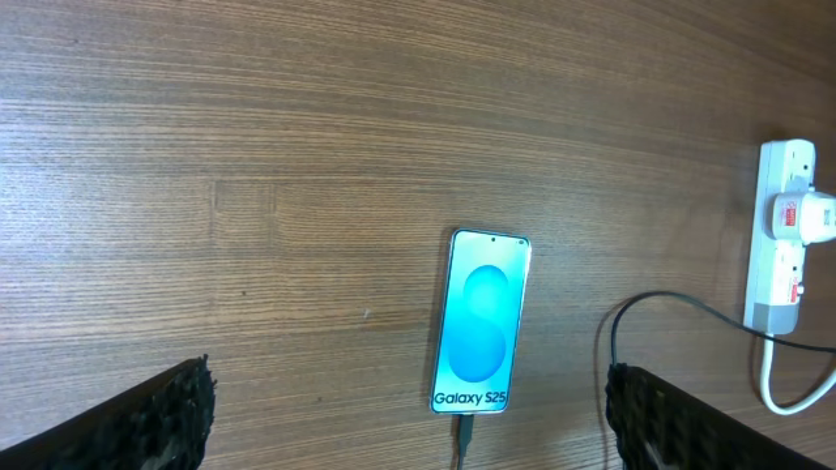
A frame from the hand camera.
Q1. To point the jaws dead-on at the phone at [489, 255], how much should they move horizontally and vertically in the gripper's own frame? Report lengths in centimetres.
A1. right by 5.6; down by 8.9

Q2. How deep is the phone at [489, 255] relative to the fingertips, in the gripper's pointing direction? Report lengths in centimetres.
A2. 22.4

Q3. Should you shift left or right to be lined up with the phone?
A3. right

